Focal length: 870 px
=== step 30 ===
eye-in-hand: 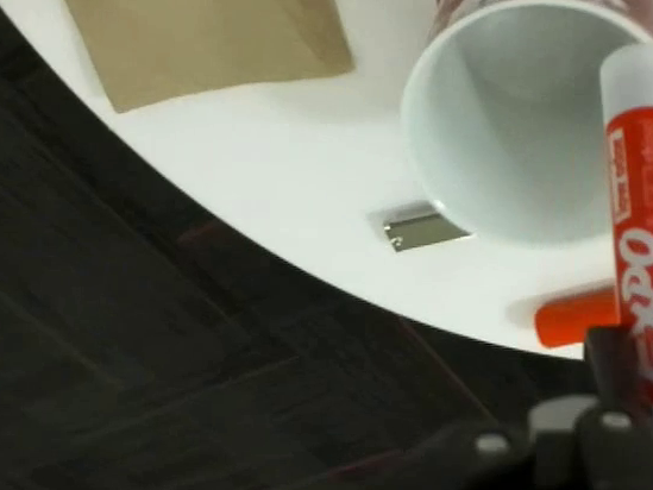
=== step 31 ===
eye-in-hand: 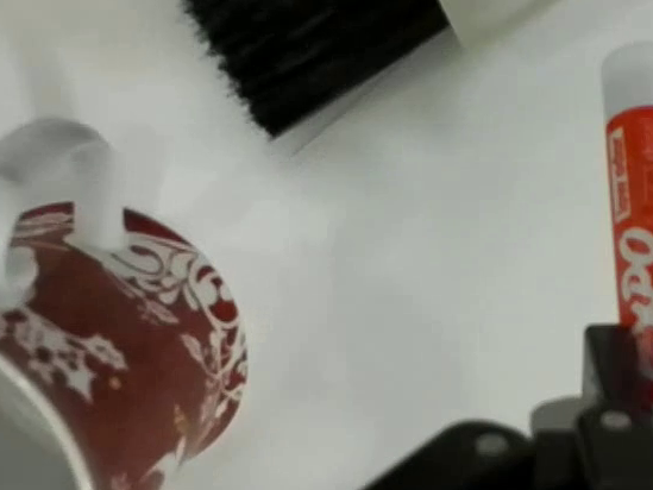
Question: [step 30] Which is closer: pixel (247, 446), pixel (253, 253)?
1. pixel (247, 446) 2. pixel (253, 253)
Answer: 2.

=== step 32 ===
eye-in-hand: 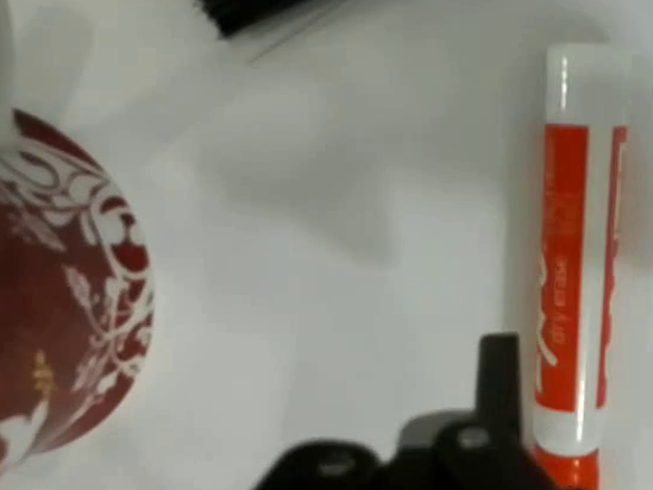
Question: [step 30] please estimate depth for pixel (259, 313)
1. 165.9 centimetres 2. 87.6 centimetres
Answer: 1.

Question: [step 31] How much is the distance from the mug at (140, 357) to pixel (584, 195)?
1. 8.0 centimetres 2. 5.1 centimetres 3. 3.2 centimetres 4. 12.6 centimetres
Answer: 4.

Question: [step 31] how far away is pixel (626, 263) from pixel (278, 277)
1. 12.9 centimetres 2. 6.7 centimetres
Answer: 1.

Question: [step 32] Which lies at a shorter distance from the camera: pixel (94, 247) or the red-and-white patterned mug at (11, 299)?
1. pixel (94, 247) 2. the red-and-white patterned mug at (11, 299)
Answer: 2.

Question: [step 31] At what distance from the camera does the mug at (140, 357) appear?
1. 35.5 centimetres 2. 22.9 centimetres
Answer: 2.

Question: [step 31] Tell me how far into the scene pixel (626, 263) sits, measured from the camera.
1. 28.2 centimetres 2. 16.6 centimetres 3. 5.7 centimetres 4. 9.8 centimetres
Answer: 2.

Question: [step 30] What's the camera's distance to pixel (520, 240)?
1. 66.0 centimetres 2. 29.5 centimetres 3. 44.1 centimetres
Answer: 2.

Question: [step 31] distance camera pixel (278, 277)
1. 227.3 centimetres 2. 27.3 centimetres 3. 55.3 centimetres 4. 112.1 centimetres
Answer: 2.

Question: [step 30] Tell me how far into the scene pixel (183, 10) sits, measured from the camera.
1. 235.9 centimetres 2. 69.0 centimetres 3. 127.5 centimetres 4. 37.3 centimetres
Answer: 4.

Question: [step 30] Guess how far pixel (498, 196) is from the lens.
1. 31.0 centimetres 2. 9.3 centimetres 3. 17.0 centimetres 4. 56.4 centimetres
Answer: 1.

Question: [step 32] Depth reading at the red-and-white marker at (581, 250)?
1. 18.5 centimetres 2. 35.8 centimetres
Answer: 1.

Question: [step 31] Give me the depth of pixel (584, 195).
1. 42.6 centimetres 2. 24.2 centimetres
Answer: 2.

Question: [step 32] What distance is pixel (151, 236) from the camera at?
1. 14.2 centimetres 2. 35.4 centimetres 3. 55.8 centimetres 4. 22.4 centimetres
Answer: 4.

